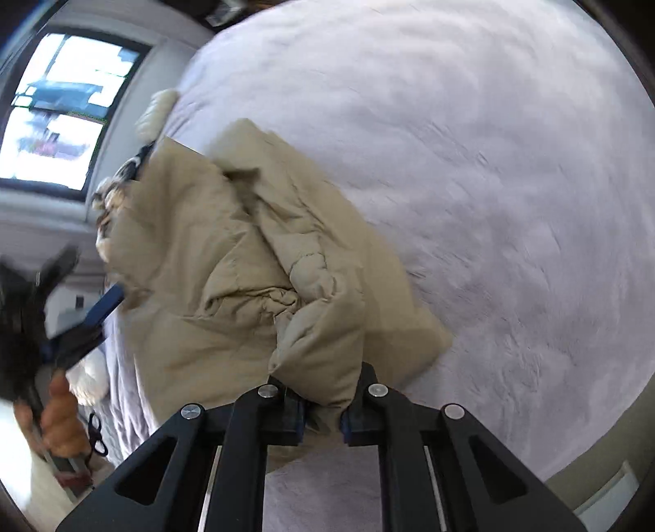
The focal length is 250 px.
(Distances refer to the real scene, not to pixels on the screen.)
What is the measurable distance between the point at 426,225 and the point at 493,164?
0.203 ft

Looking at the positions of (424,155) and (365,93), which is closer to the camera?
(424,155)

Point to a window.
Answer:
(62,107)

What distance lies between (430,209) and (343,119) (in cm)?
13.4

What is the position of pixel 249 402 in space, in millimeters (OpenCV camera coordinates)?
(-22, 38, 70)

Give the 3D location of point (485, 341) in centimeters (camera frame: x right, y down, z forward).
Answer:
(9.7, 3.6, 12.1)

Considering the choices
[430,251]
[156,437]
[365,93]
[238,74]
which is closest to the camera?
[156,437]

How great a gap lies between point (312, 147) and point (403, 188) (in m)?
0.12

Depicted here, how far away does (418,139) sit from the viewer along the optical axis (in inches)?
5.85

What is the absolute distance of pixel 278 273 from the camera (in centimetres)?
13.8

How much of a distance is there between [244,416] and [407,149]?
0.18 m

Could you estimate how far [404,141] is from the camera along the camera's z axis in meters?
0.16

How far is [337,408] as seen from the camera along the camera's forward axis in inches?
3.00

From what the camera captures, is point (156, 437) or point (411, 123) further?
point (411, 123)

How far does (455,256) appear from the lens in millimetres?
132

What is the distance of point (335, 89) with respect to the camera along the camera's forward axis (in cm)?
21.5

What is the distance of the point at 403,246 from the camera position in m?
0.15

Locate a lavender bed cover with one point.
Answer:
(491,184)

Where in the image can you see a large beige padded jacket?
(229, 266)

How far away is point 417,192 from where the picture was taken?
147 millimetres
